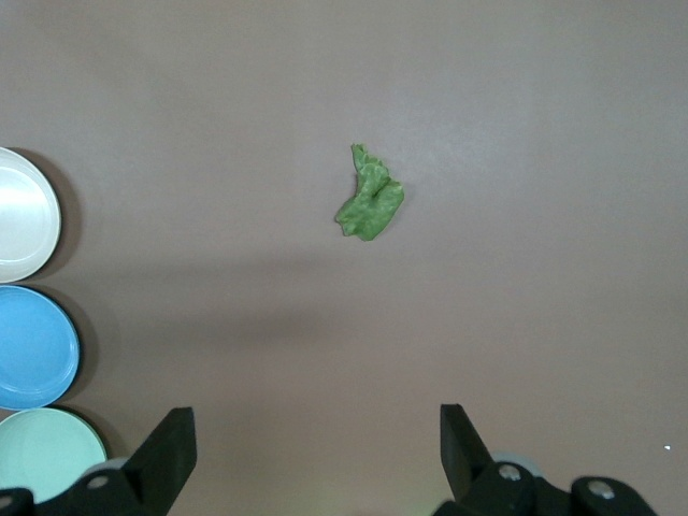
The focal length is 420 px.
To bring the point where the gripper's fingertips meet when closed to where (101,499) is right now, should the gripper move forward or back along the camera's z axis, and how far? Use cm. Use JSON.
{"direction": "back", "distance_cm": 6.7}

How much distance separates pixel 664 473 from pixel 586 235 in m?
0.405

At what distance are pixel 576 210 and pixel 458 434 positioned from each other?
567 mm

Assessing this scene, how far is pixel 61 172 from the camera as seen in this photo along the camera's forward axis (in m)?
0.604

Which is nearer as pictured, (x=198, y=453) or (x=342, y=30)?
(x=342, y=30)

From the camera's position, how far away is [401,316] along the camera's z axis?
2.041ft

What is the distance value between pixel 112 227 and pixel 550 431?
739 mm

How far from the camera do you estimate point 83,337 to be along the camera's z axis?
0.643 m

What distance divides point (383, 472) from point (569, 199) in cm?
50.4

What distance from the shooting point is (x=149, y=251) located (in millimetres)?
618

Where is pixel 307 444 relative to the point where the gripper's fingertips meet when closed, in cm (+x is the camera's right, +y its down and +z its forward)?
(-5.1, 23.4, 49.4)

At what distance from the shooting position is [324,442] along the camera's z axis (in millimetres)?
657

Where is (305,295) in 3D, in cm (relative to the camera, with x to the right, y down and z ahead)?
(-6.1, 5.3, 62.1)

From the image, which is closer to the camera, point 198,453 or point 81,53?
point 81,53

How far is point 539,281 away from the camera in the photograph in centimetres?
60.9

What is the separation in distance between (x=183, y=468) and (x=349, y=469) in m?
0.590

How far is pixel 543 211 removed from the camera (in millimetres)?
593

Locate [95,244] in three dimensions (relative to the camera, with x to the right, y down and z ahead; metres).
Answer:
(-0.377, -0.023, 0.619)

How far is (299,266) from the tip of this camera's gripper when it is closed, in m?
0.458

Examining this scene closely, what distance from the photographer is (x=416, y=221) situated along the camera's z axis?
0.600m

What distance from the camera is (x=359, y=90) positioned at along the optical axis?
0.576 metres

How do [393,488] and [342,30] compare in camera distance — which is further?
[393,488]

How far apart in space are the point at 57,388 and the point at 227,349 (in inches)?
10.53

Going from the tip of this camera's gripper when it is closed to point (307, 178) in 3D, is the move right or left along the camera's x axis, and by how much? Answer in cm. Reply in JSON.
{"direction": "left", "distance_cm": 4.4}

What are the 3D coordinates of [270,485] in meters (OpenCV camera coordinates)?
(-0.124, 0.366, 0.670)
